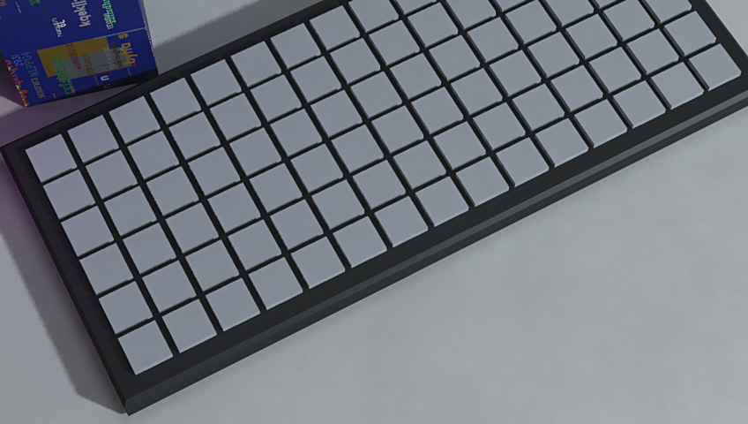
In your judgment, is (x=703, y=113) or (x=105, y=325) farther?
(x=703, y=113)

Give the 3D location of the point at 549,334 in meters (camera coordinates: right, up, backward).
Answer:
(0.071, -0.049, -0.604)

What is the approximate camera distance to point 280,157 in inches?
24.59

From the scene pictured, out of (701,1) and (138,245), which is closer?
(138,245)

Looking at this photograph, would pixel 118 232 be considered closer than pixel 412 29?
Yes

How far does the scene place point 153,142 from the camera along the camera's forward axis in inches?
24.61

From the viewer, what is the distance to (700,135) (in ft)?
2.107

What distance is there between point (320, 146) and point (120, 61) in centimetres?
9.4

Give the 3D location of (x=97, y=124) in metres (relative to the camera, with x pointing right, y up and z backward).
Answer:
(-0.116, 0.036, -0.629)

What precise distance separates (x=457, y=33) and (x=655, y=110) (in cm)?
9.2

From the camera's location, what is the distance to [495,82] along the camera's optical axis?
2.096 feet

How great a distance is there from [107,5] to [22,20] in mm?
34

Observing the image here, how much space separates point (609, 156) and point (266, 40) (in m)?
0.155

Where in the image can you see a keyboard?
(347, 161)

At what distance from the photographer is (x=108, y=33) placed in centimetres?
61.8

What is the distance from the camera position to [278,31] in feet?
2.137

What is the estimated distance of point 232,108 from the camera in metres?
0.632

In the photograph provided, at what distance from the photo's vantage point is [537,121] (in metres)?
0.627
